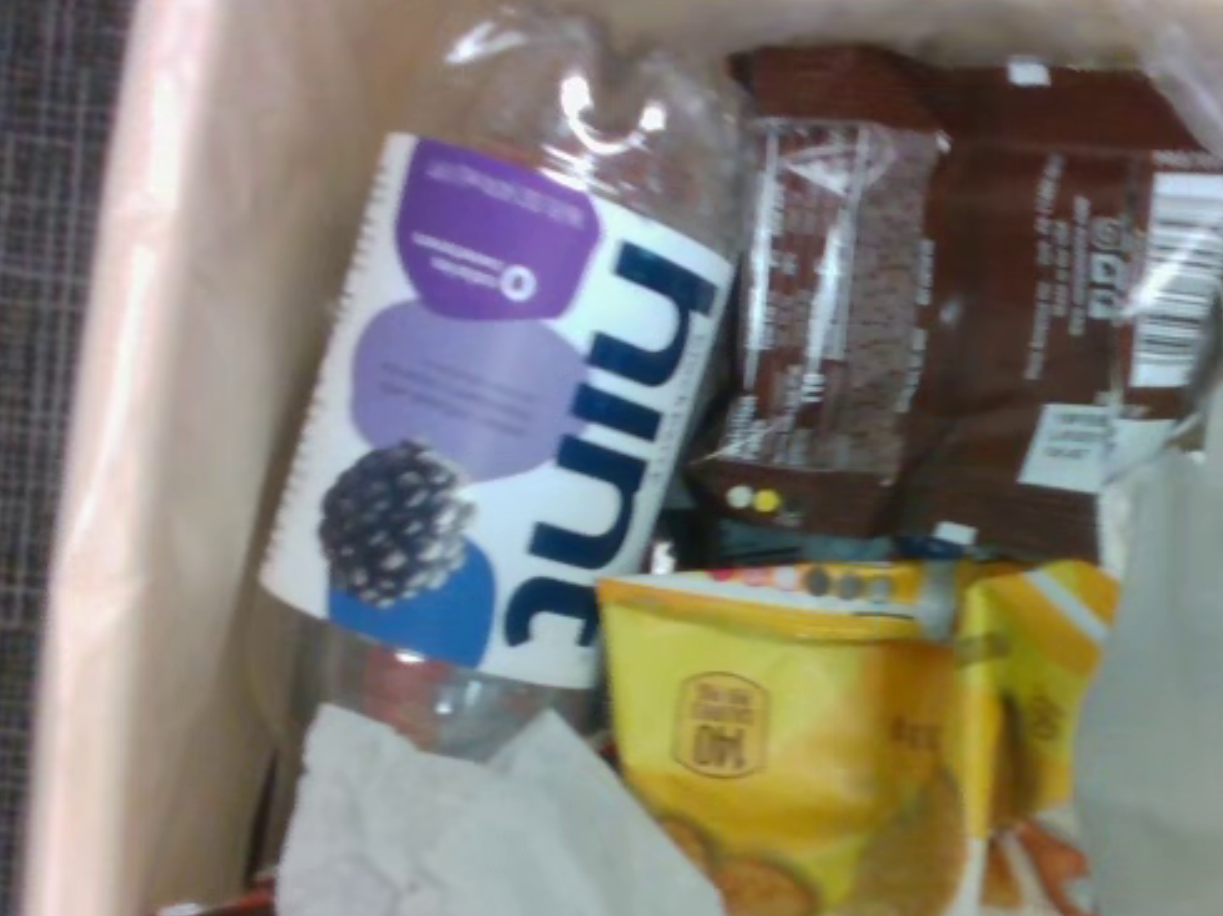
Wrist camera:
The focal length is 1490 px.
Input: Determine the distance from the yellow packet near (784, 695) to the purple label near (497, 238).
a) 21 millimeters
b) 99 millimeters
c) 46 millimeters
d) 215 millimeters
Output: b) 99 millimeters
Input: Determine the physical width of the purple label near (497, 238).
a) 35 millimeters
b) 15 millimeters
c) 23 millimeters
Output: a) 35 millimeters
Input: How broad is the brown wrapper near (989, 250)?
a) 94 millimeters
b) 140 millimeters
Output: a) 94 millimeters
